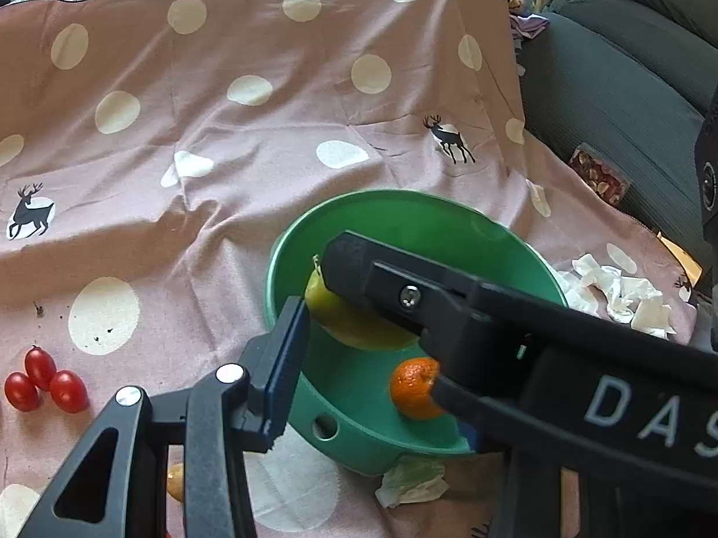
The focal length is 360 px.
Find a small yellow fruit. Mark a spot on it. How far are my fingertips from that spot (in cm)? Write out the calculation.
Where the fingertips would meet: at (375, 310), depth: about 13.1 cm
Small yellow fruit: at (361, 329), depth: about 10.8 cm
Ahead = object depth - fingertip depth = 10.8 - 13.1 = -2.3 cm
Right of the fingertips: about -0.5 cm
Down from the fingertips: about 0.0 cm
Total distance = sqrt(ahead^2 + right^2 + down^2) = sqrt((-2.3)^2 + (-0.5)^2 + 0.0^2) = 2.4 cm
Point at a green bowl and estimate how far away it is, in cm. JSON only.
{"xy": [376, 436], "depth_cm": 13.3}
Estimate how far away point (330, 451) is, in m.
0.13
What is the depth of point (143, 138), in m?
0.36
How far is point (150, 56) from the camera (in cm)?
39.8
